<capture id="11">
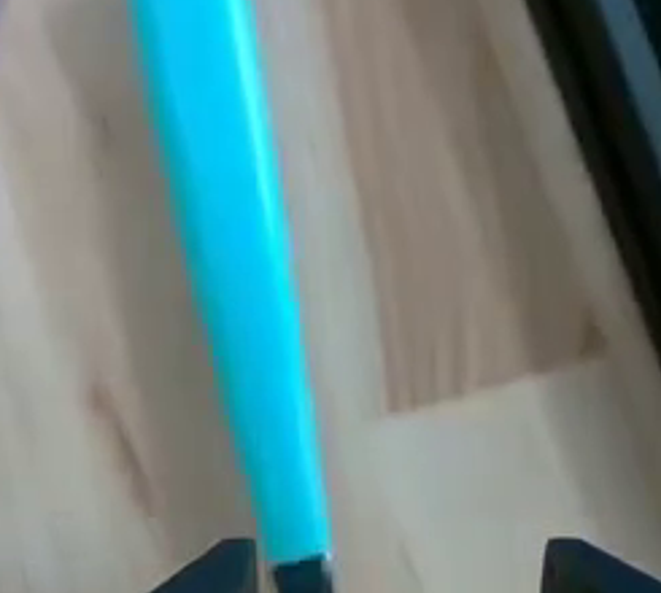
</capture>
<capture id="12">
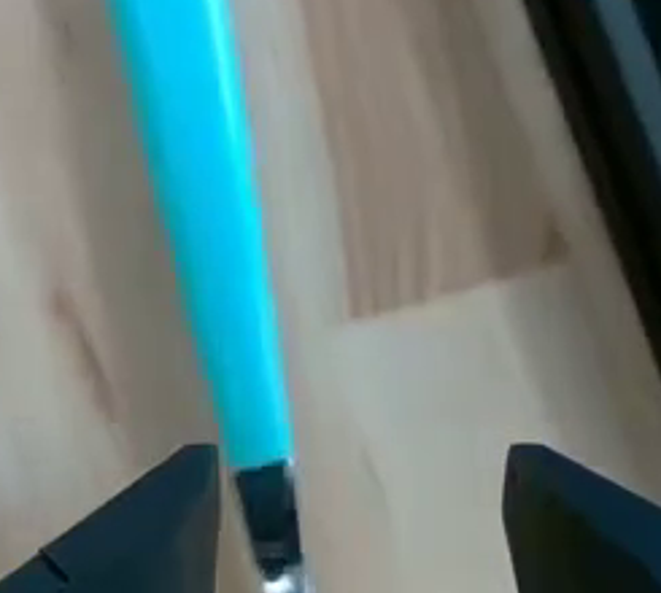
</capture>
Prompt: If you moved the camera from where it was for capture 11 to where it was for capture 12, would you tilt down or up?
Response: Down

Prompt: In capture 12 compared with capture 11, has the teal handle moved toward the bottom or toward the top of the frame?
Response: Toward the top

